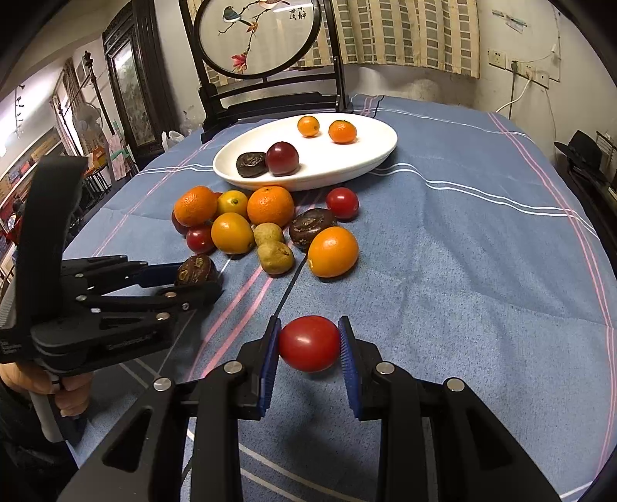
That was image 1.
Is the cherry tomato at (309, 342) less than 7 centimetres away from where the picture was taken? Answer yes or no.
no

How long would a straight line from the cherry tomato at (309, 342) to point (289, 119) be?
41.3 centimetres

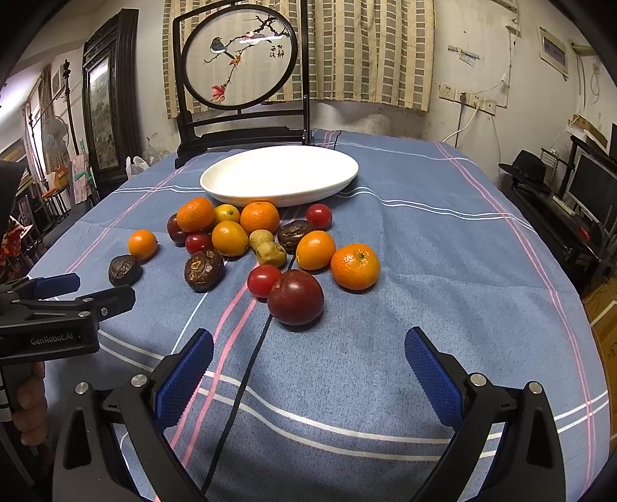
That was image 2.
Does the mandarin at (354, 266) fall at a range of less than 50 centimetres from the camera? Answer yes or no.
yes

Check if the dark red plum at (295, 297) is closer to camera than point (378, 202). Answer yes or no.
yes

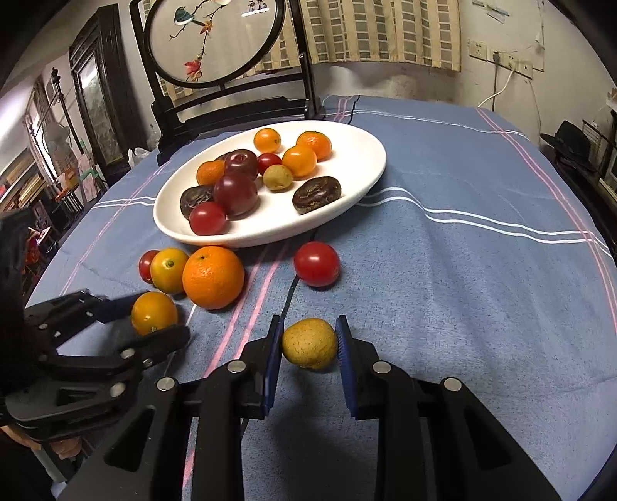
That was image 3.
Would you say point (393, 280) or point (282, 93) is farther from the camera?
point (282, 93)

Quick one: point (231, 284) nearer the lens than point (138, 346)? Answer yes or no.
no

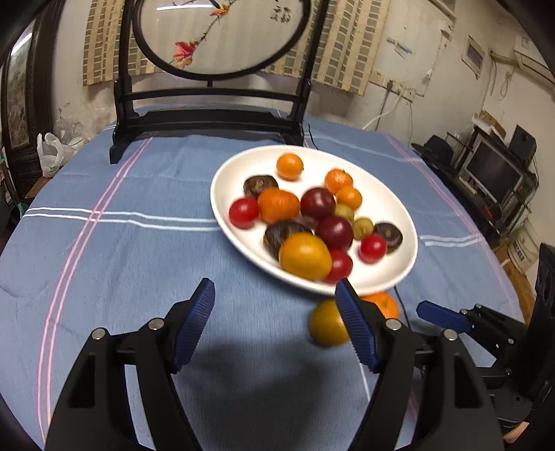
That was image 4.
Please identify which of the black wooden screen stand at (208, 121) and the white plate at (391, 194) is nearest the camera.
the white plate

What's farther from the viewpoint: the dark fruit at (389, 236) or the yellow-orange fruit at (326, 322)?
the dark fruit

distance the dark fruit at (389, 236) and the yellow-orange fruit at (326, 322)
14.0 centimetres

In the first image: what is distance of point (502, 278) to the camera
14.9 centimetres

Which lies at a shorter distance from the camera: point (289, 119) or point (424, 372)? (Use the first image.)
point (424, 372)

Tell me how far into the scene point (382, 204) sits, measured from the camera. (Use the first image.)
22.9 centimetres

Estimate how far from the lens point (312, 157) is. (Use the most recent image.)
33.1 centimetres

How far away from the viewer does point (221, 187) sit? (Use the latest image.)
23.3 centimetres

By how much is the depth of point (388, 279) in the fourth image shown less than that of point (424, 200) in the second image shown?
16.2 centimetres

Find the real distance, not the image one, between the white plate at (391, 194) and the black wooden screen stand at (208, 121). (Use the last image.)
34.1 centimetres

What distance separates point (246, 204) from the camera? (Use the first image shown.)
22.6 centimetres

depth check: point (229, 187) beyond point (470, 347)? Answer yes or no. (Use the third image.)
yes

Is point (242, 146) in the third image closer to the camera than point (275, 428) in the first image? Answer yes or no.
no

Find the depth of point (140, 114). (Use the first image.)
112.7 centimetres

